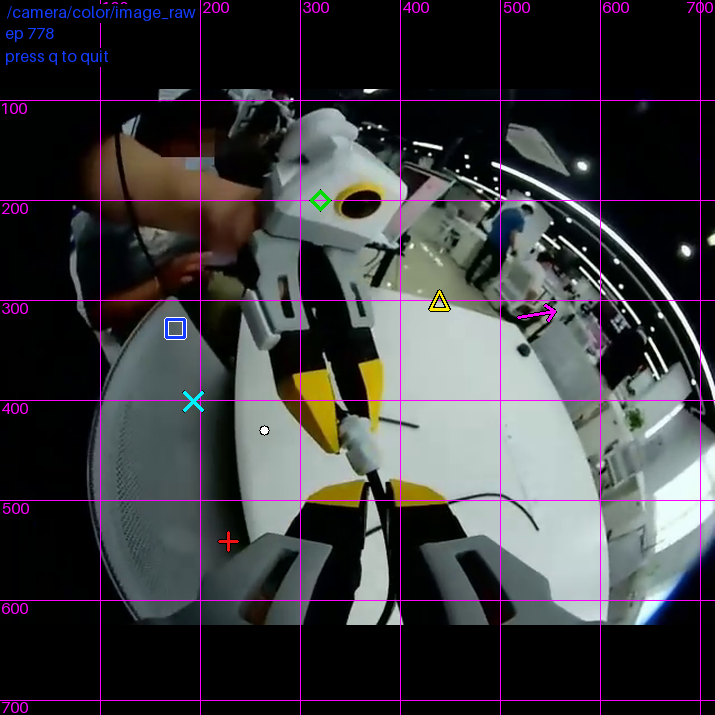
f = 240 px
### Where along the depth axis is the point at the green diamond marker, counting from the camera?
9.4 centimetres

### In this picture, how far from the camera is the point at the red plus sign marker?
20.4 centimetres

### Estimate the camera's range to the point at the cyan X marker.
25.8 centimetres

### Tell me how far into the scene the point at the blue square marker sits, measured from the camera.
22.5 centimetres

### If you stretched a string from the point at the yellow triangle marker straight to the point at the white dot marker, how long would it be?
249.6 centimetres

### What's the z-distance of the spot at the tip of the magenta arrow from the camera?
366.2 centimetres

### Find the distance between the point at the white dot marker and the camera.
31.7 centimetres

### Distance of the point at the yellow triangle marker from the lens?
247.3 centimetres

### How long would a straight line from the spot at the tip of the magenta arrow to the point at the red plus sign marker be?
549.1 centimetres

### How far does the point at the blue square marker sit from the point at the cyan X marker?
10.1 centimetres

